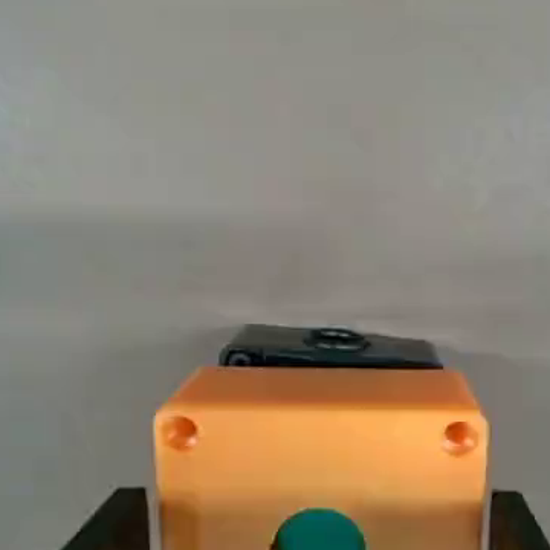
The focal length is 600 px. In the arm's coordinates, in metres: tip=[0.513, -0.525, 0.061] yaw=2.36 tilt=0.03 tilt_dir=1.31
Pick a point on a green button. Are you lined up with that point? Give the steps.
Green button: at (318, 544)
Going straight down, the gripper lands at: (322, 500)
Gap right in the image ~ 0.000 m
Gap up in the image ~ -0.001 m
Image right, in the arm's axes = (cos(yaw), sin(yaw)) = (cos(2.36), sin(2.36)) = (-0.710, 0.704)
Image up, in the arm's axes = (-sin(yaw), cos(yaw)) = (-0.704, -0.710)
Move = gap right * image right + gap up * image up = 0.000 * (-0.710, 0.704) + (-0.001) * (-0.704, -0.710) = (0.001, 0.001) m
Goal = tip + move = (0.513, -0.525) + (0.001, 0.001) = (0.514, -0.524) m
Length of the move = sqrt(0.001**2 + 0.001**2) = 0.001 m
Lined up (within 0.02 m)? 0.001 < 0.02, so yes
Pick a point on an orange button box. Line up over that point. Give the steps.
Orange button box: at (321, 460)
Going straight down, the gripper lands at: (322, 500)
Gap right in the image ~ 0.001 m
Gap up in the image ~ 0.019 m
Image right, in the arm's axes = (cos(yaw), sin(yaw)) = (cos(2.36), sin(2.36)) = (-0.710, 0.704)
Image up, in the arm's axes = (-sin(yaw), cos(yaw)) = (-0.704, -0.710)
Move = gap right * image right + gap up * image up = 0.001 * (-0.710, 0.704) + 0.019 * (-0.704, -0.710) = (-0.014, -0.013) m
Goal = tip + move = (0.513, -0.525) + (-0.014, -0.013) = (0.499, -0.538) m
Length of the move = sqrt((-0.014)**2 + (-0.013)**2) = 0.019 m
Lined up before the move (within 0.02 m)? 0.019 < 0.02, so yes
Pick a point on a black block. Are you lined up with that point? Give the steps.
Black block: at (333, 347)
Going straight down, the gripper lands at: (322, 500)
Gap right in the image ~ 0.002 m
Gap up in the image ~ 0.032 m
Image right, in the arm's axes = (cos(yaw), sin(yaw)) = (cos(2.36), sin(2.36)) = (-0.710, 0.704)
Image up, in the arm's axes = (-sin(yaw), cos(yaw)) = (-0.704, -0.710)
Move = gap right * image right + gap up * image up = 0.002 * (-0.710, 0.704) + 0.032 * (-0.704, -0.710) = (-0.024, -0.021) m
Goal = tip + move = (0.513, -0.525) + (-0.024, -0.021) = (0.489, -0.546) m
Length of the move = sqrt((-0.024)**2 + (-0.021)**2) = 0.032 m
Lined up (within 0.02 m)? 0.032 >= 0.02, so no
